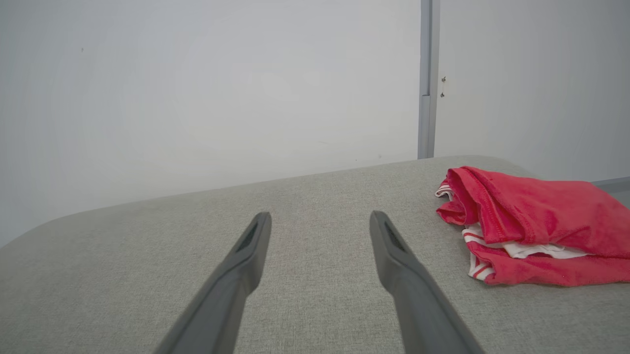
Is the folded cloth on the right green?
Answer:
No, it's red with white trim.
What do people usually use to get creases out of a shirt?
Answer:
An iron or a steamer
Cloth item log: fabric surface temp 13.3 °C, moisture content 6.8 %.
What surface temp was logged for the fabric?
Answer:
The logged fabric surface temperature is 13.3 °C.
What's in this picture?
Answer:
Two grey gripper fingers reach over a grey textured surface with a folded red and white cloth item on the right, in front of pale walls.
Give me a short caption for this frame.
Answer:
Red folded fabric on a grey surface
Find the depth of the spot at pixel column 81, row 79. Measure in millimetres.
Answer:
573 mm
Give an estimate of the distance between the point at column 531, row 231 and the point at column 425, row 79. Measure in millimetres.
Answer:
505 mm
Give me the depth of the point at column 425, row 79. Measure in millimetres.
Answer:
608 mm
